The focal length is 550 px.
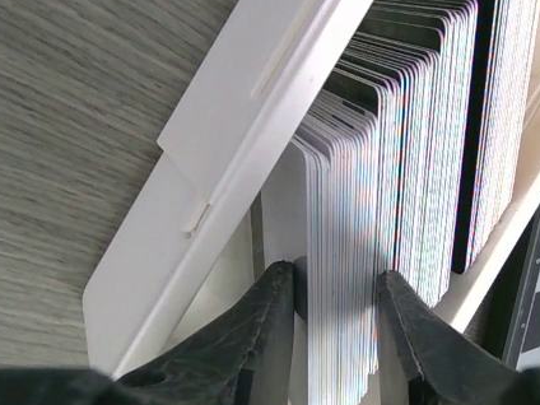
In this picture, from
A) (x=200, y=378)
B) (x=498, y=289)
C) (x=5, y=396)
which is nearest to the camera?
(x=5, y=396)

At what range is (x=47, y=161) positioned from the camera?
15.9 centimetres

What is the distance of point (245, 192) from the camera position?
0.368ft

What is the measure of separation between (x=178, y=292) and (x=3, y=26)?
0.08 metres

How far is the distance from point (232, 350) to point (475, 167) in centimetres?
8.4

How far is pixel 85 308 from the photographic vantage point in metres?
0.17

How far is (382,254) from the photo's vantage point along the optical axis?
13.3 centimetres

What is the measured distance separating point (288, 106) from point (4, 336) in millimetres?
117

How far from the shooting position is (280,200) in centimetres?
12.9

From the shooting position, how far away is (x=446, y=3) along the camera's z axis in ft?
0.41

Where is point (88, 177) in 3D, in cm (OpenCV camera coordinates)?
(-5.1, -0.7, 16.5)

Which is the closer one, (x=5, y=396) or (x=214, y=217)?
(x=5, y=396)

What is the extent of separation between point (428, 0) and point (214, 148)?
0.206ft

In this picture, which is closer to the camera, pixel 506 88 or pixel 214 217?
pixel 214 217

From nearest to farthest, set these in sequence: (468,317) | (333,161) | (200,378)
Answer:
(200,378) < (333,161) < (468,317)

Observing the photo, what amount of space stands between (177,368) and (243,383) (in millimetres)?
11

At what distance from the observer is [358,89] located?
0.12 m

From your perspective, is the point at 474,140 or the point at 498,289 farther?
the point at 498,289

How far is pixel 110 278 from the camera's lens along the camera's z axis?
154 mm

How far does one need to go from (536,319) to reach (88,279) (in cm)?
20.9

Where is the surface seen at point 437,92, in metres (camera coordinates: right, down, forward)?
(0.039, -0.026, 0.124)

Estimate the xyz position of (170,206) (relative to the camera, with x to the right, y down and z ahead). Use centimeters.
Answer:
(-2.3, 0.1, 13.5)

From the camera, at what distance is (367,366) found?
0.479 feet
